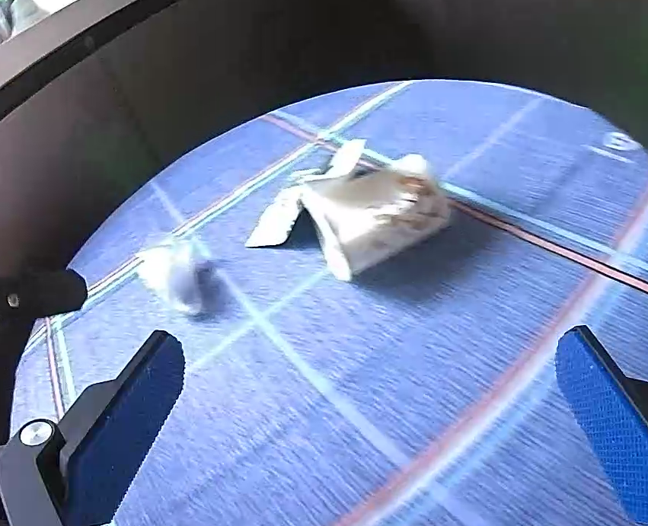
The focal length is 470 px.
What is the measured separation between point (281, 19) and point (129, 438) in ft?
3.486

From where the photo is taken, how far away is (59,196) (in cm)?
60.8

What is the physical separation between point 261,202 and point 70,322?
213 millimetres

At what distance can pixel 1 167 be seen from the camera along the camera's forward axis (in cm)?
52.0

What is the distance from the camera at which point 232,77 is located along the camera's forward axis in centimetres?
87.2

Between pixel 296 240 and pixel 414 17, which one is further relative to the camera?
pixel 414 17

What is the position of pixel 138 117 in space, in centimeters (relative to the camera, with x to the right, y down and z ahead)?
(-31.4, -23.2, 70.7)

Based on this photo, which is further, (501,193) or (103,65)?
(103,65)

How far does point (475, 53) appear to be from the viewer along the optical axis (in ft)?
3.386

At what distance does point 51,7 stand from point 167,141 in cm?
45.4

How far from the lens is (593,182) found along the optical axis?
291mm

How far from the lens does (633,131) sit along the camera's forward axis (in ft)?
3.175

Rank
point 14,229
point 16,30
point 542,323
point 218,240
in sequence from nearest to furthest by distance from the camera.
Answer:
point 542,323 < point 218,240 < point 14,229 < point 16,30

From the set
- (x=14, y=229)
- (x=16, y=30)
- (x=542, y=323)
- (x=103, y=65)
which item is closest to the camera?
(x=542, y=323)

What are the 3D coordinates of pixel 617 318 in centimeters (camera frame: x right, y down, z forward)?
(15.7, 3.4, 21.6)

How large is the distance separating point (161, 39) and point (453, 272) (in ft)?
2.247

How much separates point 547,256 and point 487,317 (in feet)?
0.189

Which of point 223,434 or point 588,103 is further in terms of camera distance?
point 588,103

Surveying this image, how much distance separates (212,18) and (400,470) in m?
0.860

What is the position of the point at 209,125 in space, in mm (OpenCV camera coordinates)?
(-222, -255, 847)

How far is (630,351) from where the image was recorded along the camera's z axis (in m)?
0.200

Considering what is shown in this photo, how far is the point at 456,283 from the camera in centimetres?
27.8

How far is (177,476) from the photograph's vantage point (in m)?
0.243
